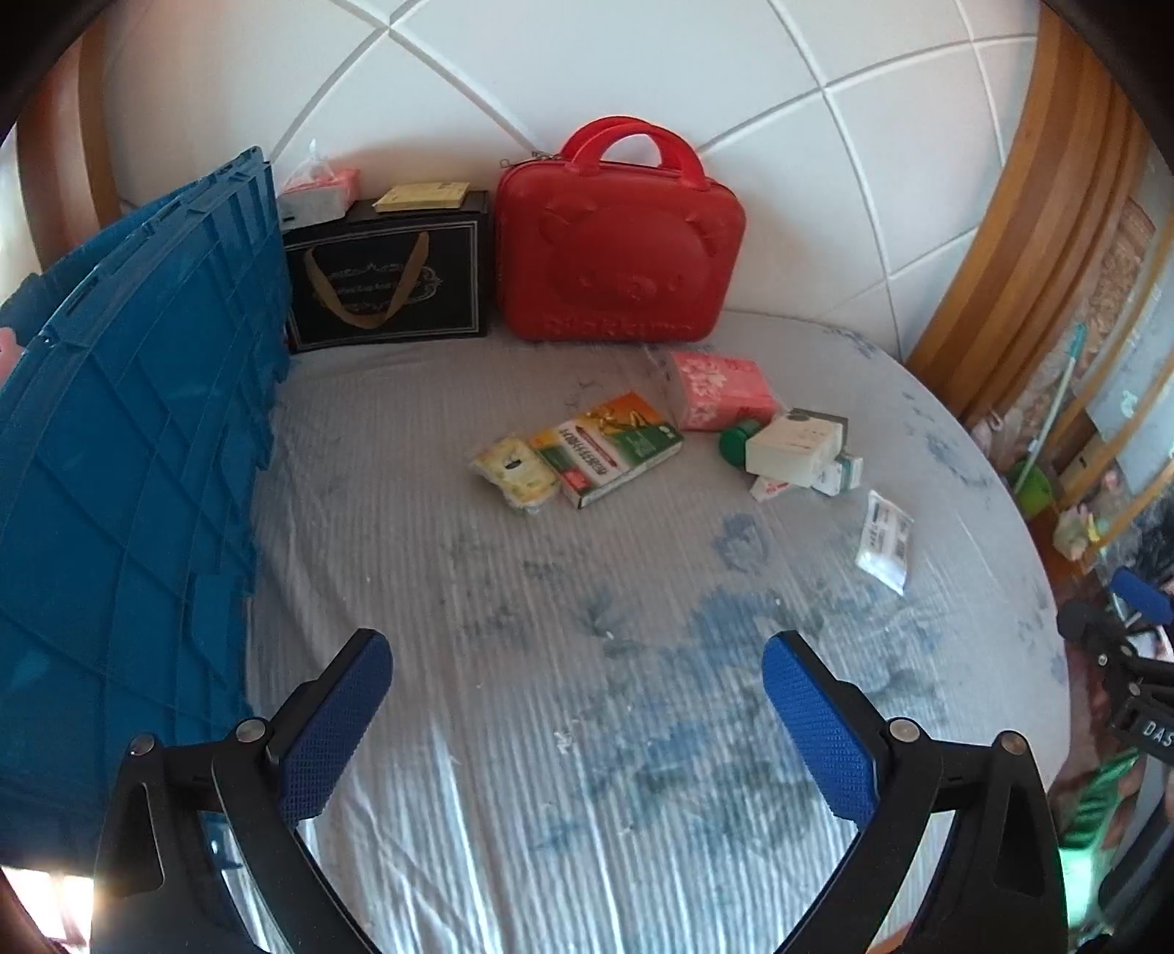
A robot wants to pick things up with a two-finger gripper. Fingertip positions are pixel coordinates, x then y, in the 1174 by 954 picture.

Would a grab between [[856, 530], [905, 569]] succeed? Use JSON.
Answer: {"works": true}

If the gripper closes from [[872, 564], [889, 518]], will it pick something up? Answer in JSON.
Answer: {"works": false, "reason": "too_narrow"}

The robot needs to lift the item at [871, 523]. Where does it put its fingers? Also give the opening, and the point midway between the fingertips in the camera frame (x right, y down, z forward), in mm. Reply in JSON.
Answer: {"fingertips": [[854, 517], [908, 550]], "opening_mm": 89, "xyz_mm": [358, 39, 446]}

